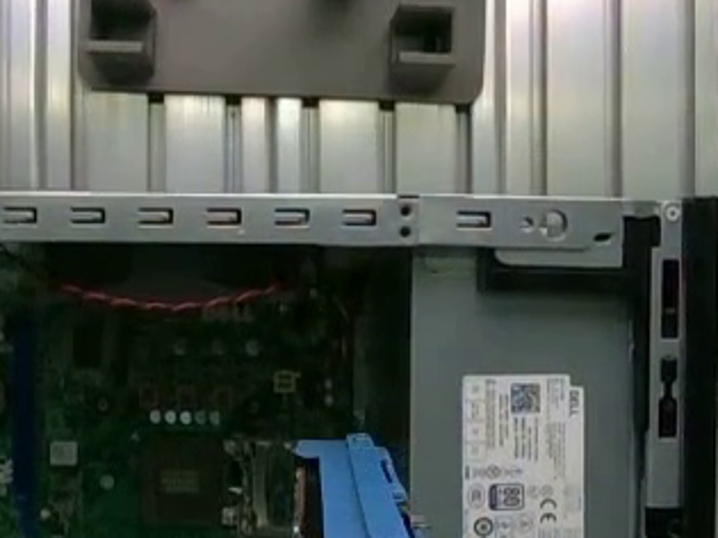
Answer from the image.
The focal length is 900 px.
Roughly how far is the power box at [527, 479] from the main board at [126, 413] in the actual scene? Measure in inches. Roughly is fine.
About 8 in

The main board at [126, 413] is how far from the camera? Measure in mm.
About 441 mm

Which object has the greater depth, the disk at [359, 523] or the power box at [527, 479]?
The power box

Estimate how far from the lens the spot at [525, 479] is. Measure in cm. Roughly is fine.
About 31 cm

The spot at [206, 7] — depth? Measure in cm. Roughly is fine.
About 46 cm

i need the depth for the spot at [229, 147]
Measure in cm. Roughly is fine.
About 47 cm

